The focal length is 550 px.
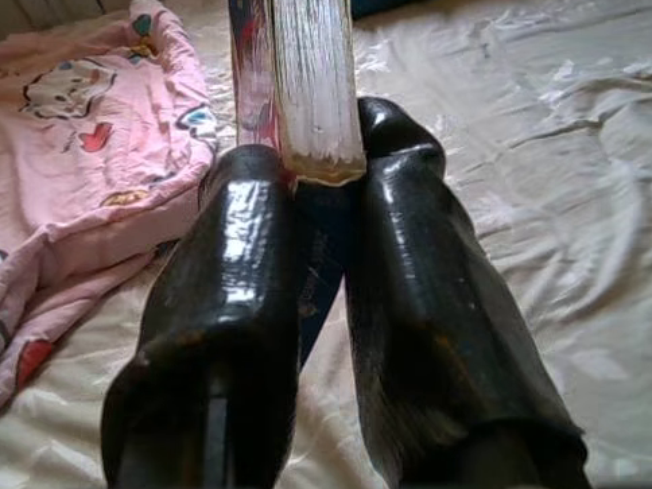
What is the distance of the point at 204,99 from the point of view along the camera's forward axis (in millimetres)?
836

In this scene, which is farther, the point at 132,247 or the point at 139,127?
the point at 139,127

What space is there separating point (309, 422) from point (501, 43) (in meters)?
0.725

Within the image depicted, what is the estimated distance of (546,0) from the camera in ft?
3.219

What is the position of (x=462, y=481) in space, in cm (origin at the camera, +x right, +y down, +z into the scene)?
(1.8, 3.1, 7.2)

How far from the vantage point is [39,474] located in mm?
443

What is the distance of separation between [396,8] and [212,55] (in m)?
0.381

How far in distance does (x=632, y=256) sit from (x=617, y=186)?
0.371 ft

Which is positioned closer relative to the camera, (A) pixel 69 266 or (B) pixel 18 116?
(A) pixel 69 266

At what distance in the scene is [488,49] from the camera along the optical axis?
89.1cm

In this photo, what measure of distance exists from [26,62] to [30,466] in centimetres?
91.1

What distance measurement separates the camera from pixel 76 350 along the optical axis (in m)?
0.535

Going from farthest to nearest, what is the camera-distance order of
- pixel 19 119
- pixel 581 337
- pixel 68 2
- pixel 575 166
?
1. pixel 68 2
2. pixel 19 119
3. pixel 575 166
4. pixel 581 337

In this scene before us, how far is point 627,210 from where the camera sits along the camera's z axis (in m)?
0.589

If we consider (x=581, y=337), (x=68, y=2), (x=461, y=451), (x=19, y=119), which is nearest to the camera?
(x=461, y=451)

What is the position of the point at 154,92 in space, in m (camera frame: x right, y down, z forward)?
(-0.297, -0.261, 0.893)

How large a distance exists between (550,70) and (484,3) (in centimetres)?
27.6

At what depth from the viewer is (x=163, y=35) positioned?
1002 mm

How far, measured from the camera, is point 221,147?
789 mm

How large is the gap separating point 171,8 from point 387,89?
69.7 centimetres

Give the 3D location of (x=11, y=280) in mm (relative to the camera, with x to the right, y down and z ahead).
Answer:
(-322, 38, 530)

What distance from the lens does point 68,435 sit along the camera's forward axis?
0.466 meters

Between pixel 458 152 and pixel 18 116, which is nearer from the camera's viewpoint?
pixel 458 152
